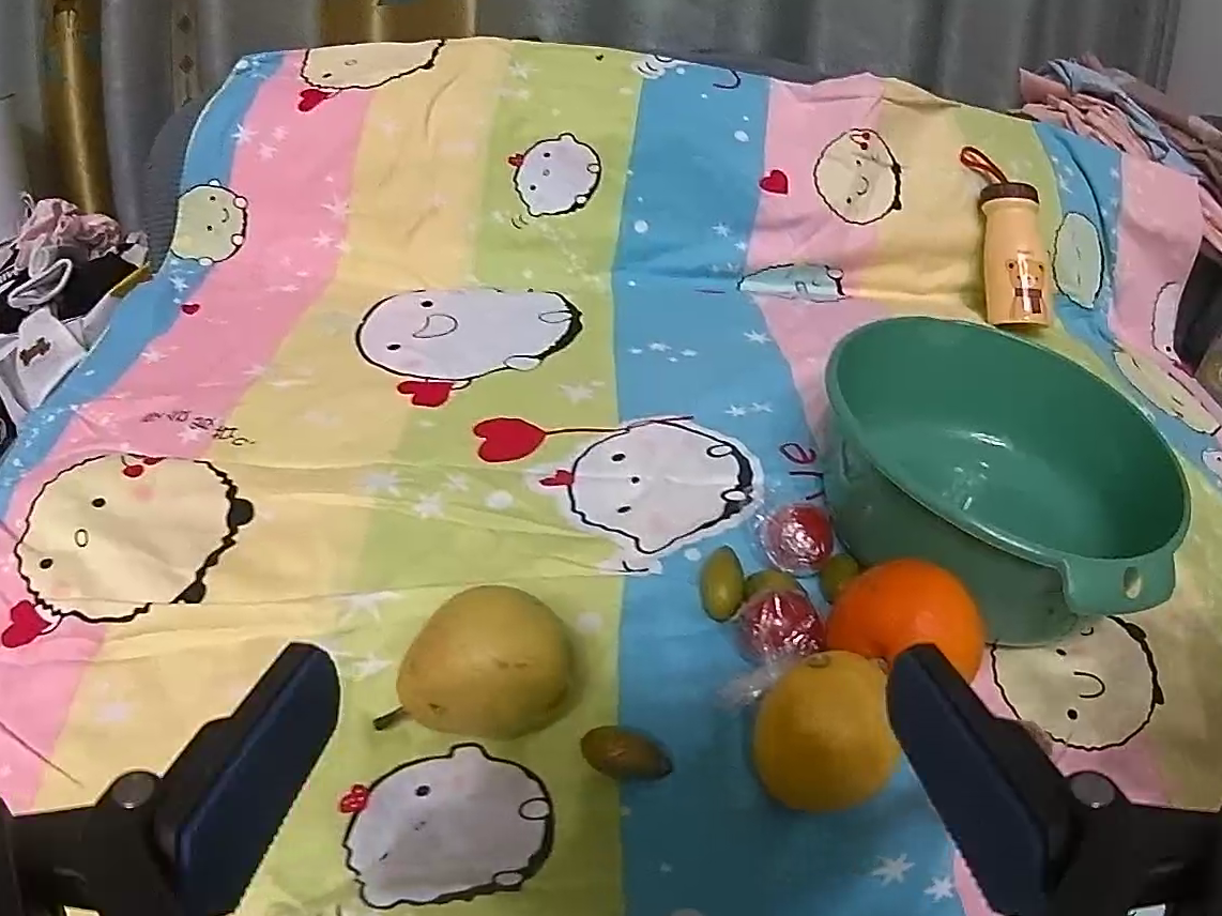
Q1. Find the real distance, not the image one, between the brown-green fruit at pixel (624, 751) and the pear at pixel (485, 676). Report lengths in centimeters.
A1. 5.7 centimeters.

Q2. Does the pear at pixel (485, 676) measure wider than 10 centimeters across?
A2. No.

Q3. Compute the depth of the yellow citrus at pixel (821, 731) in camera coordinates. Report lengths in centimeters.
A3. 18.9 centimeters.

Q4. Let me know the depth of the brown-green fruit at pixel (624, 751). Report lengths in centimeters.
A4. 21.6 centimeters.

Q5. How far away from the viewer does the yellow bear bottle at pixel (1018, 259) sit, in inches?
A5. 20.0 inches.

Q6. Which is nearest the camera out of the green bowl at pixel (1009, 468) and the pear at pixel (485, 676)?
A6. The pear.

